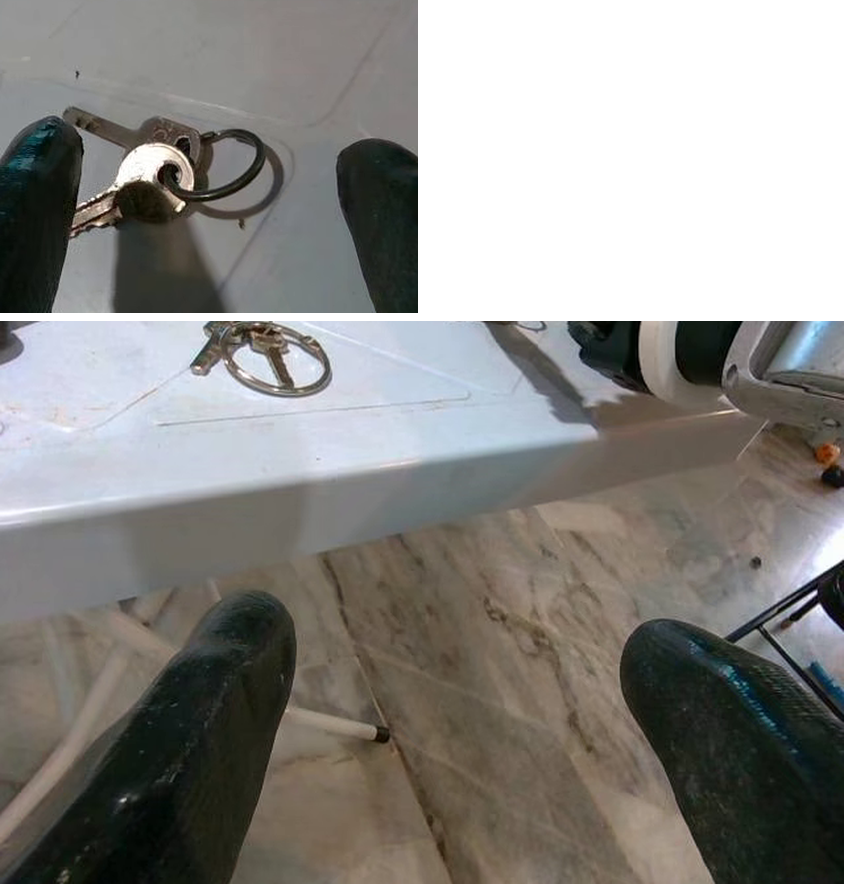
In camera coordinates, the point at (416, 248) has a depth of 0.075 metres.
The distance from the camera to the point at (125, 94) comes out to 0.144 metres.
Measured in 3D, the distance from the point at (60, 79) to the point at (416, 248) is 0.123 metres.
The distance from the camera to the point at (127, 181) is 0.119 metres.
